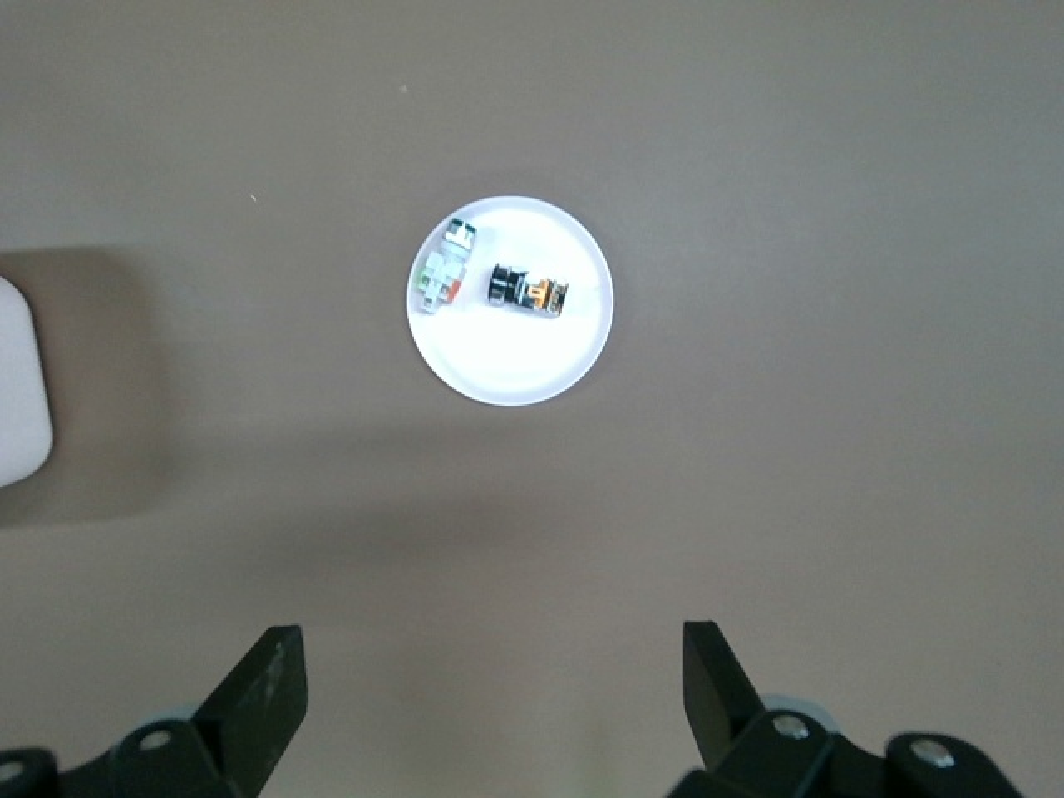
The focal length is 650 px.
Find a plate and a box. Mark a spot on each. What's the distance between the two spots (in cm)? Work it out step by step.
Plate: at (499, 363), depth ≈ 59.3 cm
Box: at (17, 383), depth ≈ 55.5 cm
Difference in the image plane ≈ 41.9 cm
Depth difference = 59.3 − 55.5 = 3.8 cm
Distance = √(difference in the image plane² + depth difference²) = √(41.9² + 3.8²) = 42.1 cm
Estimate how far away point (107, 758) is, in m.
0.103
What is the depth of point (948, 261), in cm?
57.9
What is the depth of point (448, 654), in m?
0.631
